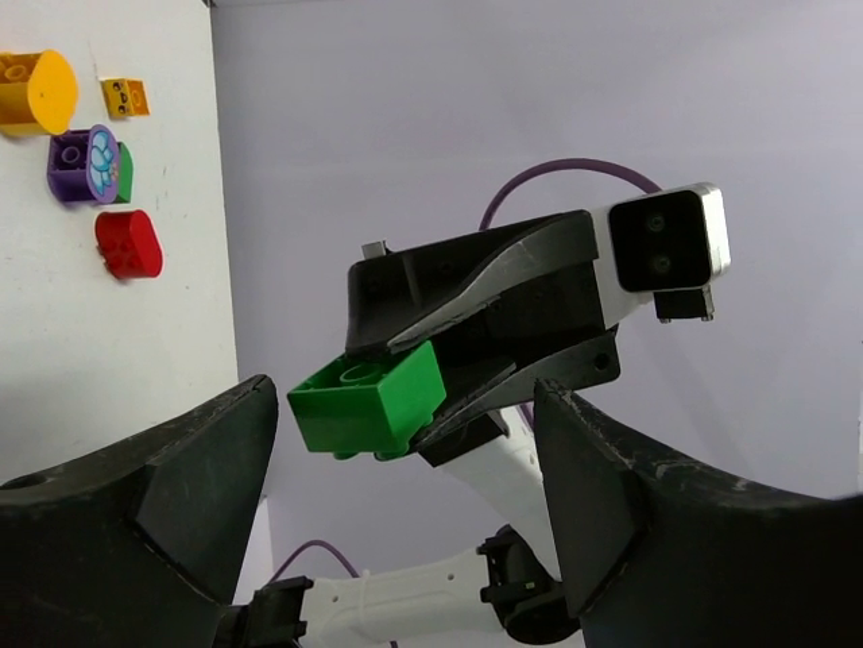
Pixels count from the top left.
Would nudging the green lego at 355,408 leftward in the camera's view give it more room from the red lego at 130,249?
No
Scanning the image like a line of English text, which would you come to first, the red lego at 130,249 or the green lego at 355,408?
The red lego
